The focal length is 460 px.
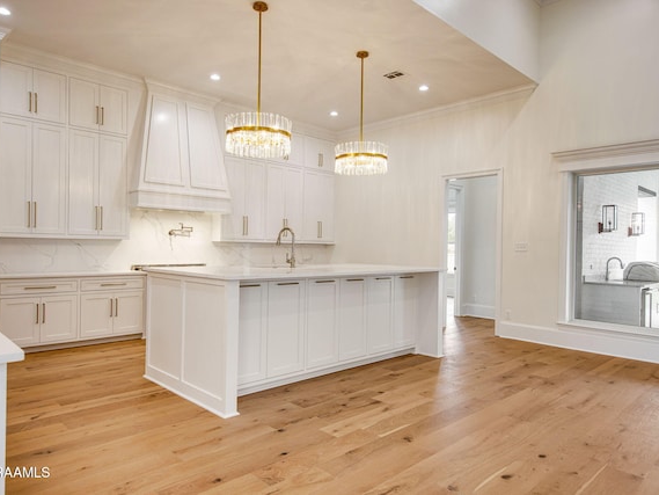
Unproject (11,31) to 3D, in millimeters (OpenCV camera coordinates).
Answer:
(-3040, -2055, 4315)

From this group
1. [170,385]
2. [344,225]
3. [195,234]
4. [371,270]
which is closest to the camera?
[170,385]

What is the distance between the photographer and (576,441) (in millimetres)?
2808

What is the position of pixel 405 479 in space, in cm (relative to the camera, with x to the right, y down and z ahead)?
(38, 114, 228)

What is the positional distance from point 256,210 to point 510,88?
12.6 feet

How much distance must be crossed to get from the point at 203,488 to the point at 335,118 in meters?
6.08

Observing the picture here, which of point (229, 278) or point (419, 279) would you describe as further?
point (419, 279)

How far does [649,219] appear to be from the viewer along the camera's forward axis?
16.4 ft

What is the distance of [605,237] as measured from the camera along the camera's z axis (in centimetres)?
537

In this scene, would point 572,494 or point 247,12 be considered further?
point 247,12

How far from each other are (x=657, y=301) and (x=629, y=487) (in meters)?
3.42

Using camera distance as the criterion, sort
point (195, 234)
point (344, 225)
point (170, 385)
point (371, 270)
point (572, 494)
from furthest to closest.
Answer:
point (344, 225) → point (195, 234) → point (371, 270) → point (170, 385) → point (572, 494)

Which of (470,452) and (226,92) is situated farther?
(226,92)

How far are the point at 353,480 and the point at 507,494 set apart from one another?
0.72 meters

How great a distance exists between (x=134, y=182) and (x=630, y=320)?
5841 mm

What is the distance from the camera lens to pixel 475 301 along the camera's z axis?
793cm

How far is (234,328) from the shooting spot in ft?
10.1

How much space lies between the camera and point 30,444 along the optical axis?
254 centimetres

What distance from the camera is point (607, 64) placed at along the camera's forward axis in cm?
520

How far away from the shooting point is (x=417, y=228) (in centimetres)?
689

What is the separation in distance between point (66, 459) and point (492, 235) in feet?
22.4

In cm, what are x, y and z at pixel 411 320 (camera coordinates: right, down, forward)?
(87, 78, 492)

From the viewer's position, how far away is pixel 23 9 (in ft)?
12.9
